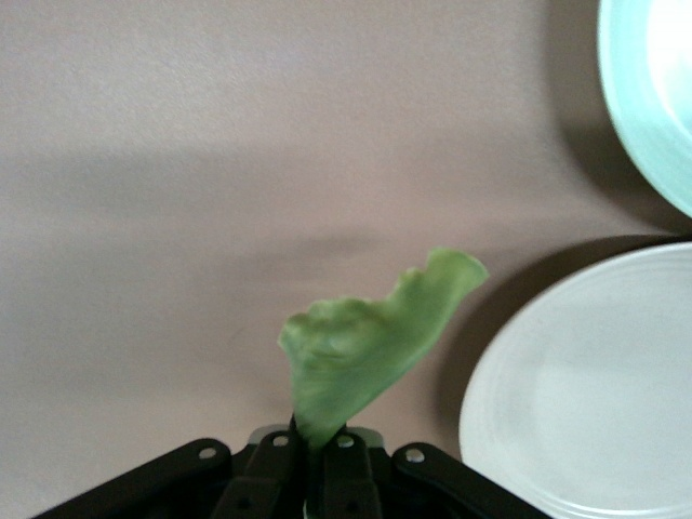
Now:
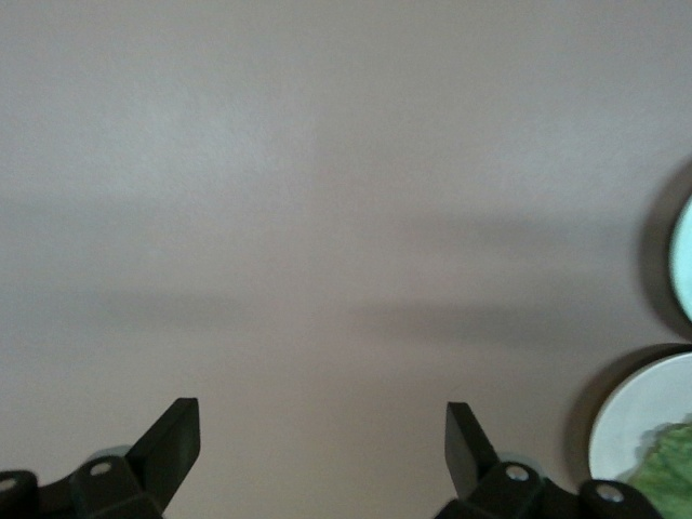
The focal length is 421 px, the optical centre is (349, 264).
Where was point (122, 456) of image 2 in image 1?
on the gripper
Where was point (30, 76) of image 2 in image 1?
out of view
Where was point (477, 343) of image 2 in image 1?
[256, 256]
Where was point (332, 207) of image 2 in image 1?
out of view
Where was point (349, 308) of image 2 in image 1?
[37, 209]
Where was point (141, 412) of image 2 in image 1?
out of view
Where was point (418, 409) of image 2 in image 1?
[190, 367]
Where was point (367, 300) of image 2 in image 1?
[58, 192]
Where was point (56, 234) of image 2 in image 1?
out of view
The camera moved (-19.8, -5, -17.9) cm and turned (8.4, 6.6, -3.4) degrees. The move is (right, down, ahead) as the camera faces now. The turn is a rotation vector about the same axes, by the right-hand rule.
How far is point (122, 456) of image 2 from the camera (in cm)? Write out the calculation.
In image 1: it moves with the camera, so can't triangulate
Depth by eye ≈ 11.3 cm
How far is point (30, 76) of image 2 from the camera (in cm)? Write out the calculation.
In image 1: out of view, so can't triangulate
Depth by eye ≈ 35.6 cm
